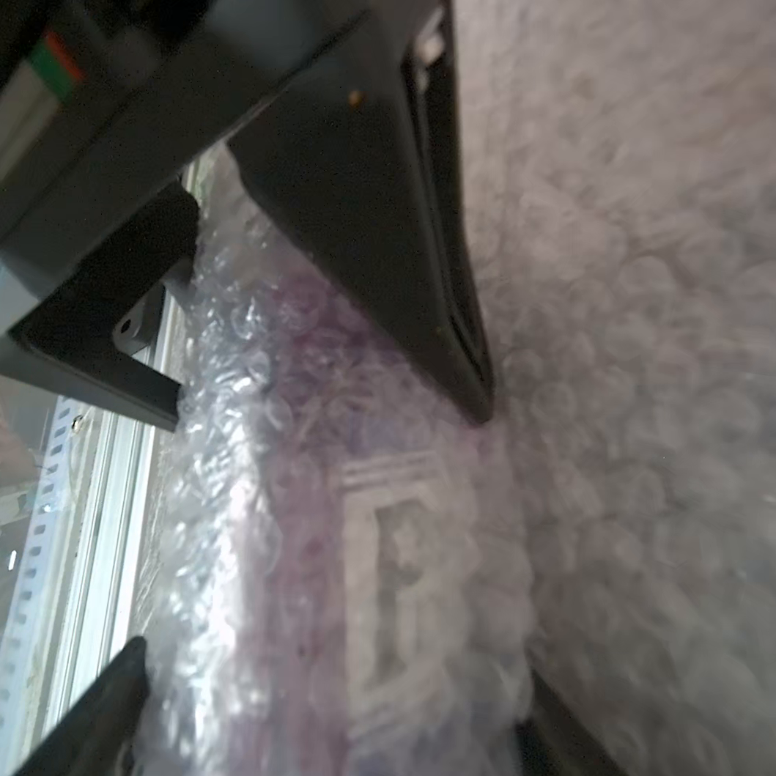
**Question:** Please give the three-axis offset from the jaws to the bubble wrap at (760, 143). Give it in cm.
**Answer:** right: 7.9, up: 8.4 and forward: 3.6

